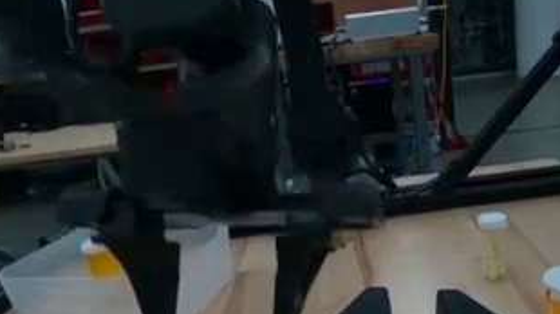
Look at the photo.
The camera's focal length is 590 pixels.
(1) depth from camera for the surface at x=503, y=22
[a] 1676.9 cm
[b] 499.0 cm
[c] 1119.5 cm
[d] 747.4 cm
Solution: b
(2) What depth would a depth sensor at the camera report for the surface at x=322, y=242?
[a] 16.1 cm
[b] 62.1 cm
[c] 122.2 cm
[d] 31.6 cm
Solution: d
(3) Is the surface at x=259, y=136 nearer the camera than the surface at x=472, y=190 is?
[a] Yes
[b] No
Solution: a
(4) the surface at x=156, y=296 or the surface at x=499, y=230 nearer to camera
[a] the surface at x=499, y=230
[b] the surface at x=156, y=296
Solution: b
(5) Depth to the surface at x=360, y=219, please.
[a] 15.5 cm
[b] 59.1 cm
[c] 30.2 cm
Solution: c
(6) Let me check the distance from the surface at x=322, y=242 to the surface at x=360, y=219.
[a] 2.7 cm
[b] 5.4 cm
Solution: a
